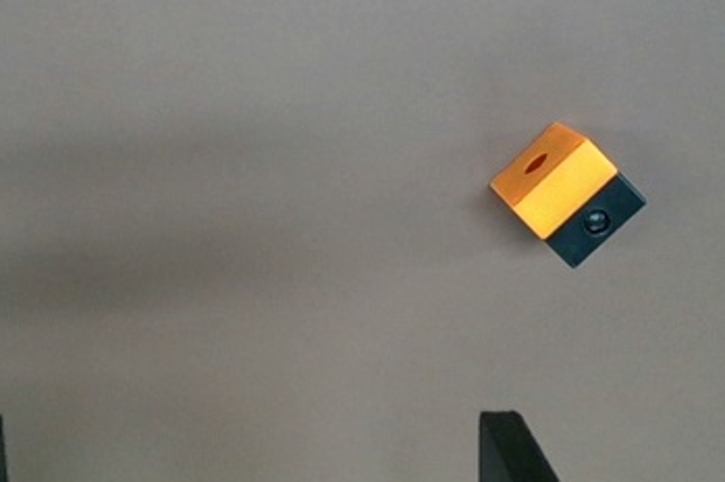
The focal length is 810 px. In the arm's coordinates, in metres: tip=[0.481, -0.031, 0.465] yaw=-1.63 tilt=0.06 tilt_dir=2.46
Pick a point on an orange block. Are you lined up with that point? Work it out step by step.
Orange block: pixel (566, 192)
Going straight down, the gripper lands at: (297, 107)
Error right in the picture ~ 0.189 m
Error up in the picture ~ -0.052 m
Picture right, in the arm's axes = (cos(yaw), sin(yaw)) = (cos(-1.63), sin(-1.63)) = (-0.059, -0.998)
Picture up, in the arm's axes = (-sin(yaw), cos(yaw)) = (0.998, -0.059)
Move = error right * picture right + error up * picture up = 0.189 * (-0.059, -0.998) + (-0.052) * (0.998, -0.059) = (-0.063, -0.186) m
Target = tip + move = (0.481, -0.031) + (-0.063, -0.186) = (0.418, -0.217) m
Distance to move = sqrt((-0.063)**2 + (-0.186)**2) = 0.196 m
Lined up (within 0.02 m)? 0.196 >= 0.02, so no
